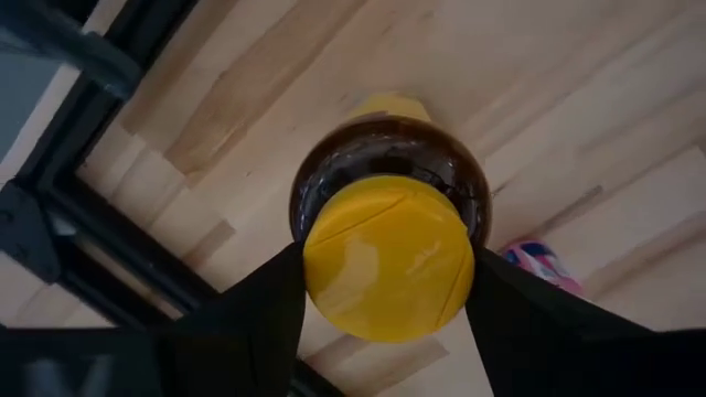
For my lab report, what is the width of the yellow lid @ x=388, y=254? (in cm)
4.2
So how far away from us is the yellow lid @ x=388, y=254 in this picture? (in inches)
3.5
